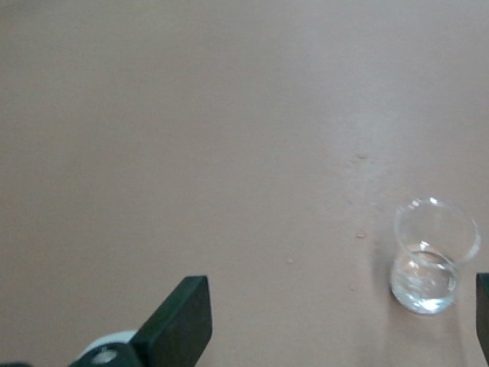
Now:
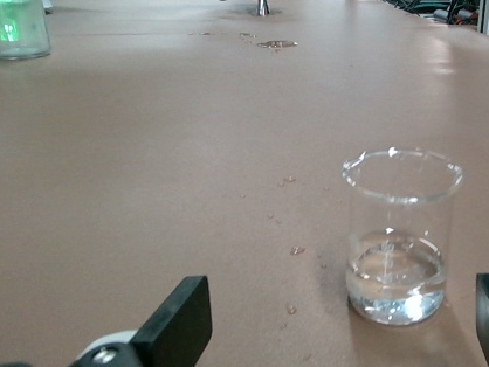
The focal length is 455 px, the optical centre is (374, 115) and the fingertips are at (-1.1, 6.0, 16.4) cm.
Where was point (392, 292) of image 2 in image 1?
[417, 292]
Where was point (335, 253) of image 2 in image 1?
[388, 243]
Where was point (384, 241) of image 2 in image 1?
[419, 253]
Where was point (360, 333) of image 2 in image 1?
[395, 314]
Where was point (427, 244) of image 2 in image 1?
[448, 262]
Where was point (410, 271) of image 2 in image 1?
[433, 278]
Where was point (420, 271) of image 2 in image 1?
[440, 279]
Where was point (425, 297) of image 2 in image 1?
[438, 300]
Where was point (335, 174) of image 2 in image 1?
[400, 154]
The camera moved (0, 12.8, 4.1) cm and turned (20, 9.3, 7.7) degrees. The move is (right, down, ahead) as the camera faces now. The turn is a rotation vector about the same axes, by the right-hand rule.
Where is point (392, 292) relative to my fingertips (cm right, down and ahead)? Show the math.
Match in image 1: (417, 292)
Lens distortion: small
Without the rotation = (417, 292) rotated by (-20, -9.3, -7.7) degrees = (385, 507)
Parallax in y = 507 - 292 = 215 px
Pixels from centre = 507 - 115 = 392 px
Depth = (focal length * move down - pixels from centre * move ahead) / parallax = (455 * 12.8 - 392 * 4.1) / 215 = (5824 - 1607.2) / 215 = 4216.8 / 215 = 19.6 cm
Right of the camera = (x - centre x) * depth / focal length = (392 - 374) * 19.6 / 455 = 0.8 cm
Down from the camera = (y - centre y) * depth / focal length = (292 - 115) * 19.6 / 455 = 7.6 cm
Offset = (right, down, depth) - fingertips = (0.8, 7.6, 19.6) - (-1.1, 6.0, 16.4) = (1.9, 1.6, 3.2) cm
Between the fingers? no
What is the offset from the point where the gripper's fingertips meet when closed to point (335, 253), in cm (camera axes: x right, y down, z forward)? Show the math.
Match in image 1: (388, 243)
Lens distortion: small
Without the rotation = (388, 243) rotated by (-20, -9.3, -7.7) degrees = (342, 445)
Parallax in y = 445 - 253 = 192 px
Pixels from centre = 445 - 115 = 330 px
Depth = (focal length * move down - pixels from centre * move ahead) / parallax = (455 * 12.8 - 330 * 4.1) / 192 = (5824 - 1353) / 192 = 4471 / 192 = 23.3 cm
Right of the camera = (x - centre x) * depth / focal length = (335 - 374) * 23.3 / 455 = -2.0 cm
Down from the camera = (y - centre y) * depth / focal length = (253 - 115) * 23.3 / 455 = 7.1 cm
Offset = (right, down, depth) - fingertips = (-2.0, 7.1, 23.3) - (-1.1, 6.0, 16.4) = (-0.9, 1.1, 6.9) cm
Between the fingers? no
